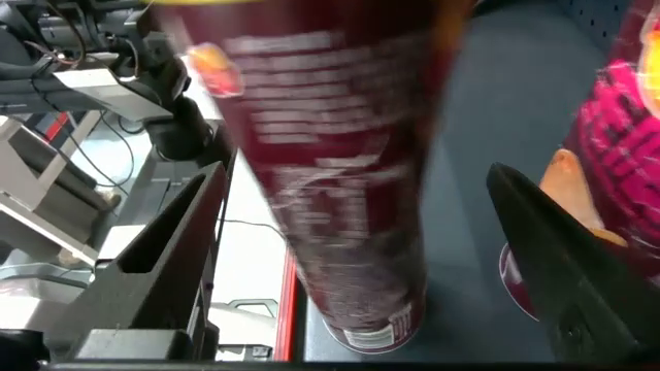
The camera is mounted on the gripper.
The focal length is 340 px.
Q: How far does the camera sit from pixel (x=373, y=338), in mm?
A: 167 mm.
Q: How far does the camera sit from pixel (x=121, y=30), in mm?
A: 375 mm.
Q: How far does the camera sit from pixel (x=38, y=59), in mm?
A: 416 mm.
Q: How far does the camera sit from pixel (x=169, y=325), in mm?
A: 80 mm.
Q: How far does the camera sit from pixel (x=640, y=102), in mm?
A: 114 mm.
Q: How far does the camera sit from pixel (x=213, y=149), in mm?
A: 541 mm.
